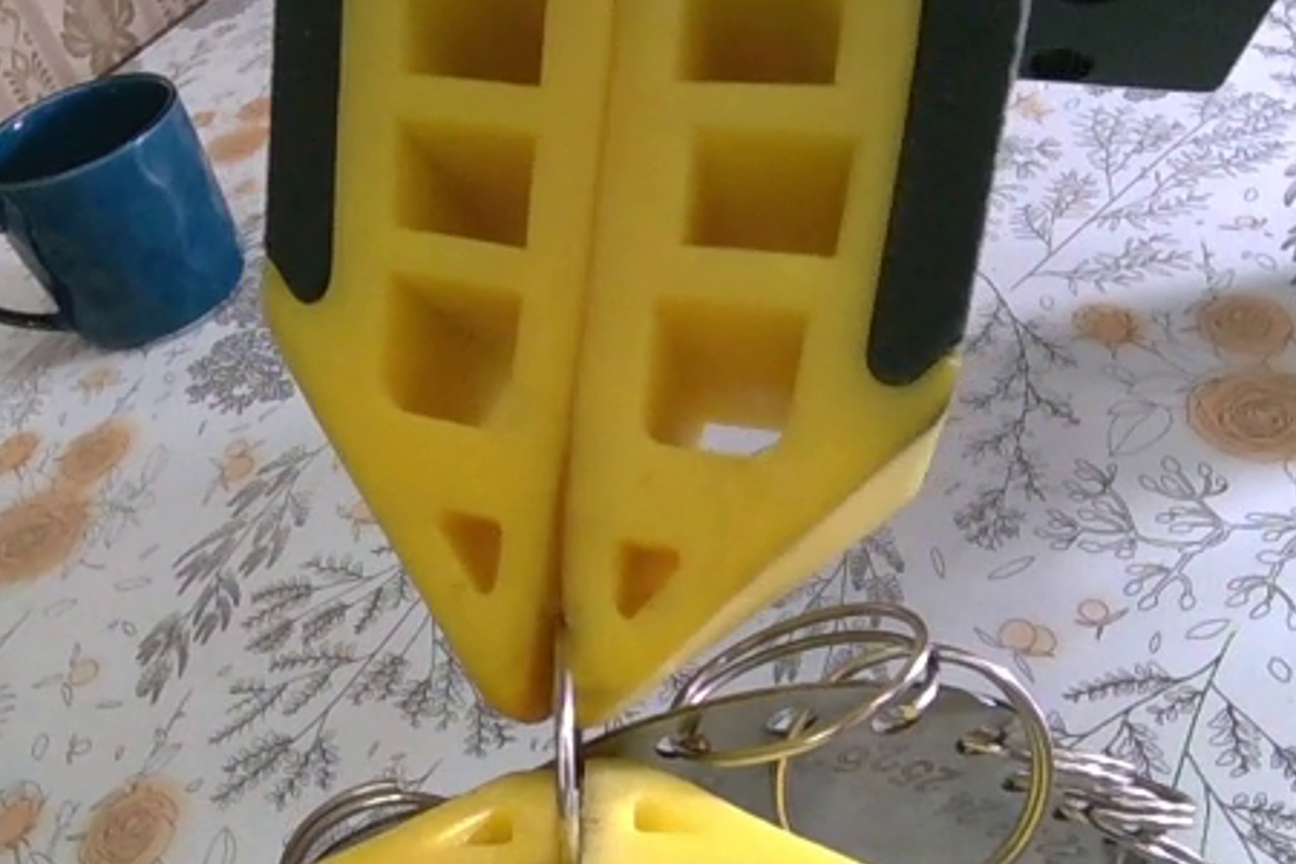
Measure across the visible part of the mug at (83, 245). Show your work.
True size ≈ 11.2 cm
Endpoints: (17, 112), (134, 347)
Size in the image = √((134 - 17)² + (347 - 112)²) = 263 px
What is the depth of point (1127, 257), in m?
0.380
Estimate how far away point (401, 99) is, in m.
0.081
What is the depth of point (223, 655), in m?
0.337
